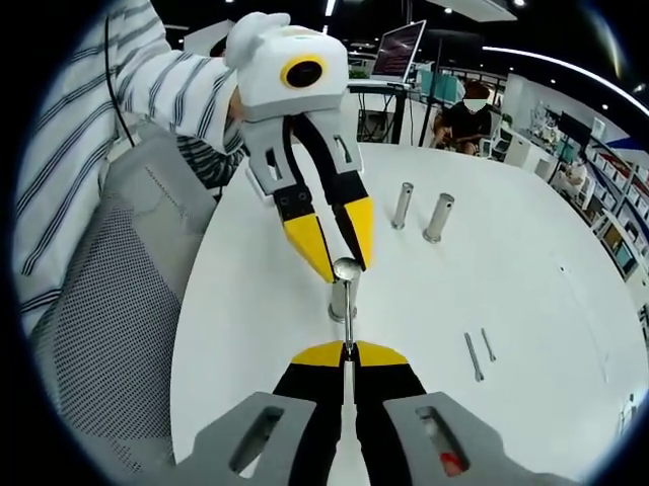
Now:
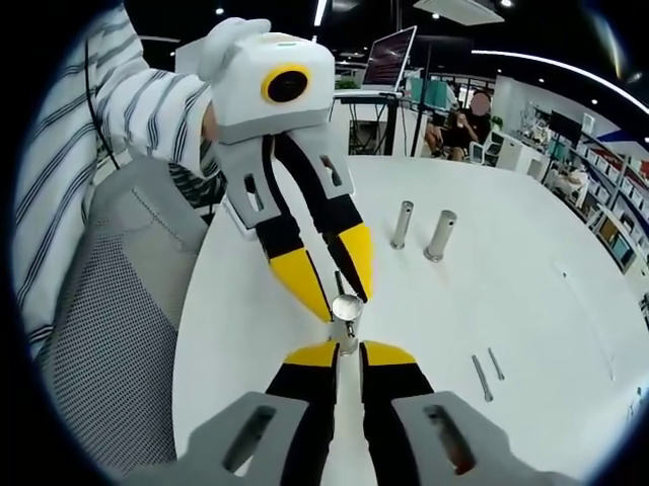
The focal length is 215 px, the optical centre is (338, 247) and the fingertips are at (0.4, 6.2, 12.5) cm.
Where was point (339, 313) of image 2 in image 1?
[340, 274]
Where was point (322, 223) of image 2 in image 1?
[332, 195]
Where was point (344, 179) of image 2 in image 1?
[354, 157]
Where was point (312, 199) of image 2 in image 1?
[324, 174]
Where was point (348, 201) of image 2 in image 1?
[356, 177]
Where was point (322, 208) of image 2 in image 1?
[333, 181]
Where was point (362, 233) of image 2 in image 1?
[366, 206]
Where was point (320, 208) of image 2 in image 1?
[331, 181]
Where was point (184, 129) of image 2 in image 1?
[211, 107]
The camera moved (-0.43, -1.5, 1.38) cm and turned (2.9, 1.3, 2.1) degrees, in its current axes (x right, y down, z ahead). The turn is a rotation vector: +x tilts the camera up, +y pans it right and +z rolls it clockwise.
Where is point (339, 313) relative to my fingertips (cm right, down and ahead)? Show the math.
Same point in image 1: (340, 274)
Lens distortion: small
Without the rotation = (340, 274) rotated by (-2.9, -1.3, -2.1) degrees = (336, 285)
Parallax in y = 285 - 313 = -28 px
Pixels from centre = 285 - 247 = 38 px
Depth = (focal length * move down - pixels from centre * move ahead) / parallax = (215 * (-1.5) - 38 * 1.38) / (-28) = (-322.5 - 52.44) / (-28) = -374.94 / (-28) = 13.4 cm
Right of the camera ~ 0.1 cm
Down from the camera ~ 4.3 cm
Offset = (right, down, depth) - fingertips = (0.1, 4.3, 13.4) - (0.4, 6.2, 12.5) = (-0.3, -1.9, 0.9) cm
Between the fingers? no
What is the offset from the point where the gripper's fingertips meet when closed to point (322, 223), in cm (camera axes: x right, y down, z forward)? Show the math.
Same point in image 1: (332, 195)
Lens distortion: too large to triangulate
Depth ~ 13.6 cm
Right of the camera = (x - centre x) * depth / focal length = (322 - 338) * 13.6 / 215 = -1.0 cm
Down from the camera = (y - centre y) * depth / focal length = (223 - 247) * 13.6 / 215 = -1.5 cm
Offset = (right, down, depth) - fingertips = (-1.0, -1.5, 13.6) - (0.4, 6.2, 12.5) = (-1.4, -7.7, 1.1) cm
Between the fingers? no
